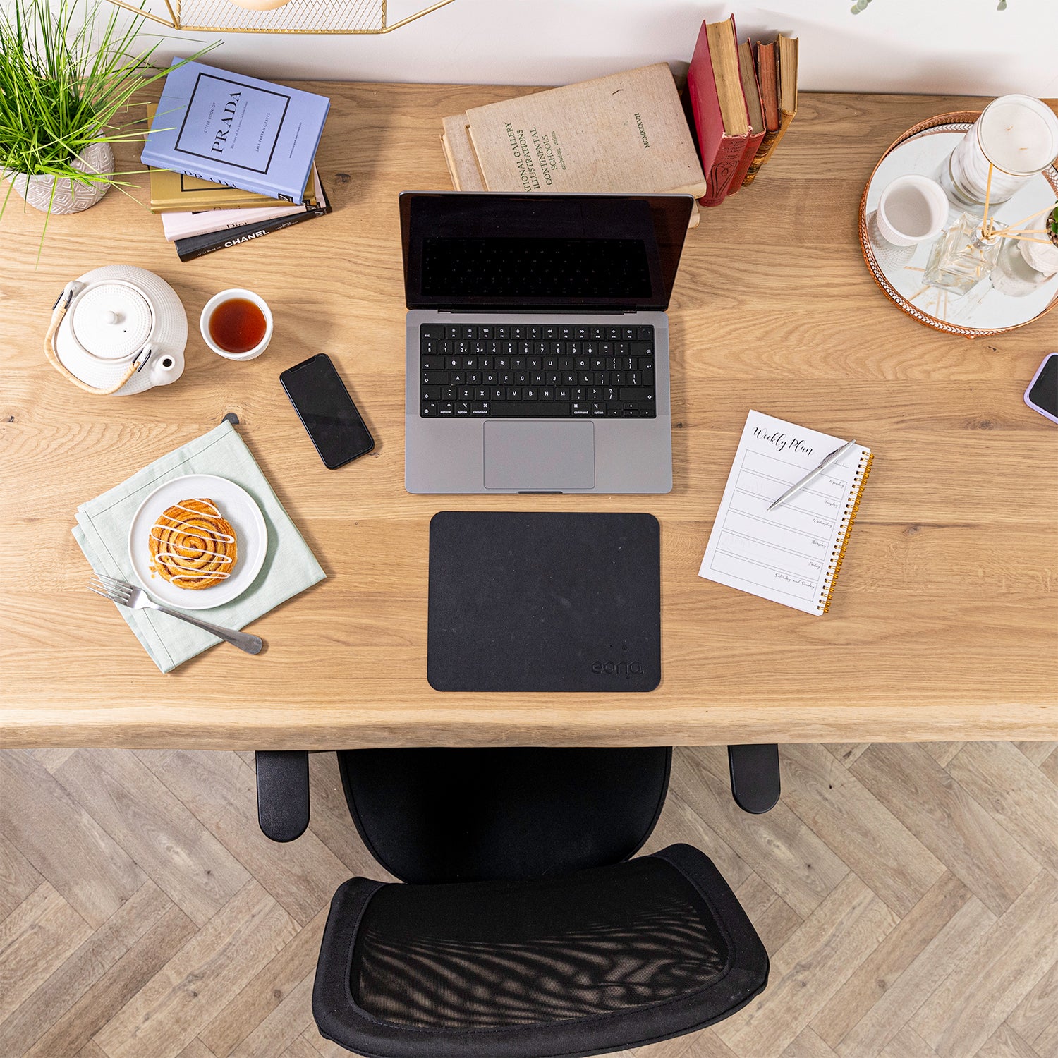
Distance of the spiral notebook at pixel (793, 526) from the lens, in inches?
47.4 in
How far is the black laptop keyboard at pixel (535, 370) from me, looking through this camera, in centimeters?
121.5 cm
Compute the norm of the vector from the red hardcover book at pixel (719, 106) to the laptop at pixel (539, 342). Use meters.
0.325 m
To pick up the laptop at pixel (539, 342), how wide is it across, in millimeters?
306 mm
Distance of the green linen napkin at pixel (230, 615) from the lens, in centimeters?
116.9 cm
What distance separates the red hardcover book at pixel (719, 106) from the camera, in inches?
44.7 in
